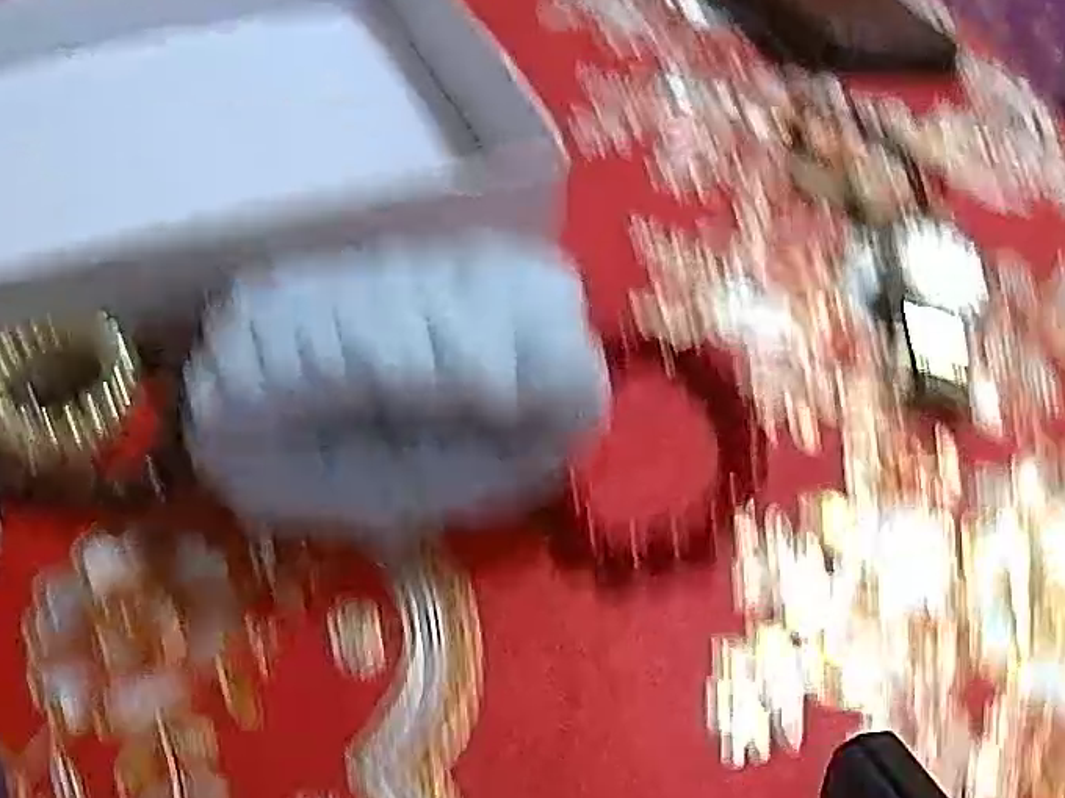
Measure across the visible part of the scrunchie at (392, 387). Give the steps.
Real size ≈ 8.1 cm
Opposite edges: (184, 420), (607, 369)
Size in the image = sqrt((607 - 184)^2 + (420 - 369)^2) = 426 px
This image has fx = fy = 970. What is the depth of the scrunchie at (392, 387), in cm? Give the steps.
Depth = focal length * real size / size in the image = 970 * 8.1 / 426 = 18.4 cm
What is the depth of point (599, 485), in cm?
20.9
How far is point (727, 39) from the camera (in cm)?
36.4
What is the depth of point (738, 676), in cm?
17.7
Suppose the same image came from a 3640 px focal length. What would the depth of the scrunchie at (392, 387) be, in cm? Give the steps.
Depth = focal length * real size / size in the image = 3640 * 8.1 / 426 = 69.2 cm
